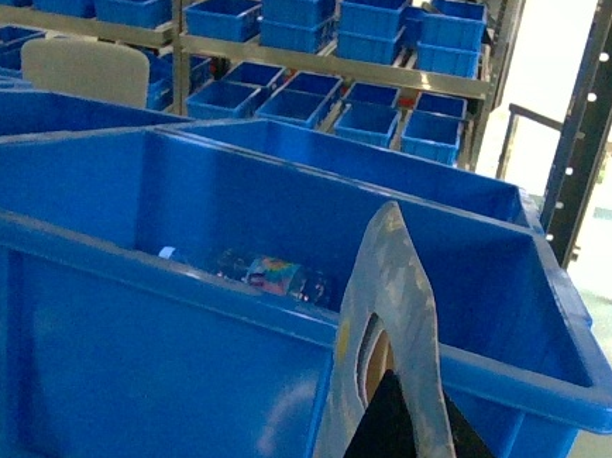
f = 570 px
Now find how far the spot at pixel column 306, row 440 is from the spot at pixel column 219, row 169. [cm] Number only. 41.2
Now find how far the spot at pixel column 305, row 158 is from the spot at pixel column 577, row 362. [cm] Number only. 71.5
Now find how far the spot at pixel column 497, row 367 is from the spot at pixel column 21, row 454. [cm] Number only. 30.7
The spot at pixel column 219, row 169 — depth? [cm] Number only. 66.4
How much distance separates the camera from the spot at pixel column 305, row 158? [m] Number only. 0.970
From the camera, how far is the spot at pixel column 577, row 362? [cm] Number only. 29.7
